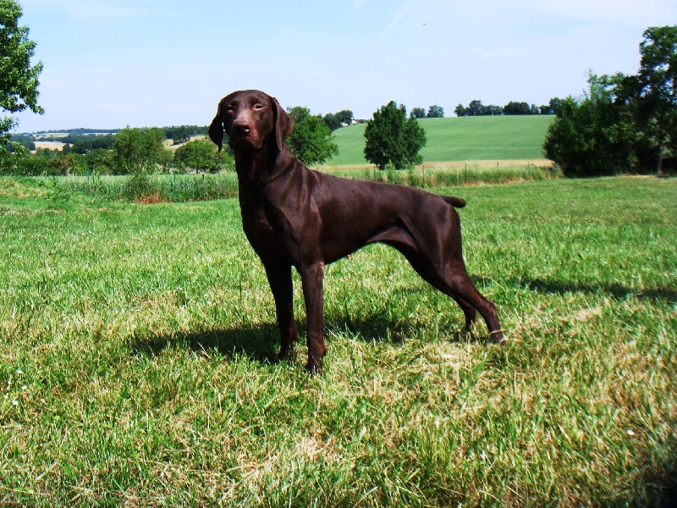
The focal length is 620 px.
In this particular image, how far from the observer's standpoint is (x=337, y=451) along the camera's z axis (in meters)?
2.73

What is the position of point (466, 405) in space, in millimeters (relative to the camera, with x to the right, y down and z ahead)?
(637, 750, 3090)

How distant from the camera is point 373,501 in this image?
7.68 feet

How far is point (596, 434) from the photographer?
2689 mm

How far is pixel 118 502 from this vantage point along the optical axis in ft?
7.92

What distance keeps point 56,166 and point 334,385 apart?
82.9 metres

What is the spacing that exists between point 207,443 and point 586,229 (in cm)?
973

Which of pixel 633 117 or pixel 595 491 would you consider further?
pixel 633 117

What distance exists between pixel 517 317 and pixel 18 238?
9.30 meters

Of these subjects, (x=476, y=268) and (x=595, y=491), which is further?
(x=476, y=268)

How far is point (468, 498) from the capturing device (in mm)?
2340

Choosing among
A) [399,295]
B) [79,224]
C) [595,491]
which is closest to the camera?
[595,491]

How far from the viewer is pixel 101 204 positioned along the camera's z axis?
1981 centimetres

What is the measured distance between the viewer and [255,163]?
11.7 ft

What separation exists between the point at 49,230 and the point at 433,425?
1112 centimetres

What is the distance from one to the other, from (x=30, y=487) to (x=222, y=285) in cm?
392

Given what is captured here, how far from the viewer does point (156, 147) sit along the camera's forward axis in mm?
59938

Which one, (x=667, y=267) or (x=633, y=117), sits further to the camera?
(x=633, y=117)

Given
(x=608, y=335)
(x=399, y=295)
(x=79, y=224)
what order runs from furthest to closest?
(x=79, y=224), (x=399, y=295), (x=608, y=335)

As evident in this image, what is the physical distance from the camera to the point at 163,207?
1980cm

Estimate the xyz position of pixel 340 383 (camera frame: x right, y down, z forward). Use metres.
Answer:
(0.01, 0.71, 3.42)

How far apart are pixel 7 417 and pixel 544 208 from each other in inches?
647

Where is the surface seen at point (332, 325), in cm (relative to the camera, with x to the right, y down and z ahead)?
(-5, 54, 471)
